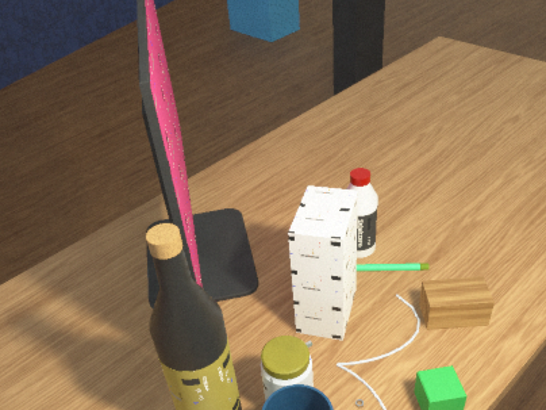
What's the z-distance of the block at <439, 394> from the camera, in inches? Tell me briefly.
Close to 25.3 inches.

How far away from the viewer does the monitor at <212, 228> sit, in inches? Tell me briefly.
It's roughly 38.5 inches from the lens.

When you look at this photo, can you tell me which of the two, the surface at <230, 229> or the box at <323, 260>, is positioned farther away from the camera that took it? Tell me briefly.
I'd go with the surface at <230, 229>.

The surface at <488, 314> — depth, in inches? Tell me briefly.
It's roughly 29.9 inches from the lens.

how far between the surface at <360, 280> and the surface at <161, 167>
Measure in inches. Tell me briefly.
Approximately 17.3 inches.

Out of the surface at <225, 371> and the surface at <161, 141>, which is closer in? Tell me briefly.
That would be the surface at <161, 141>.

